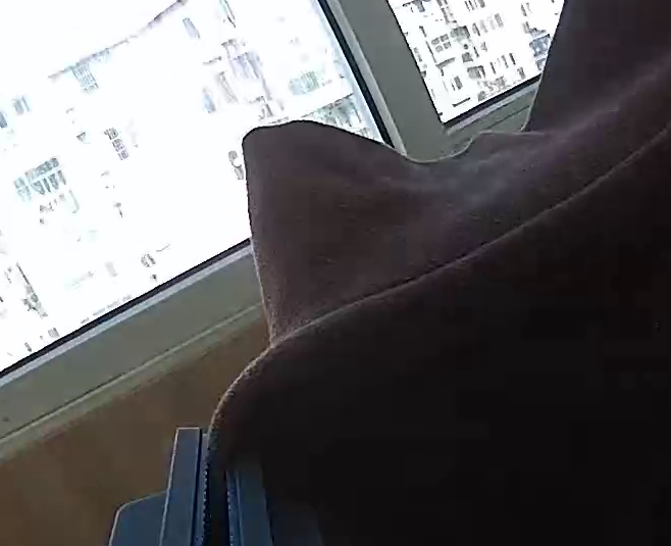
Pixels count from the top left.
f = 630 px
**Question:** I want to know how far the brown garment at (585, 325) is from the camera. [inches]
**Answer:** 4.4

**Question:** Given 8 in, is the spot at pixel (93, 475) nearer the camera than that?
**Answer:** no

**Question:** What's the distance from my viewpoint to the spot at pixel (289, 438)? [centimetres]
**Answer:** 10.3

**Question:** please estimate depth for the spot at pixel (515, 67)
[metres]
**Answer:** 0.621

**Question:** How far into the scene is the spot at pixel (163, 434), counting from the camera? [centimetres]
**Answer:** 45.9

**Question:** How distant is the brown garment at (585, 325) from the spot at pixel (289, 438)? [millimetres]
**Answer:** 59

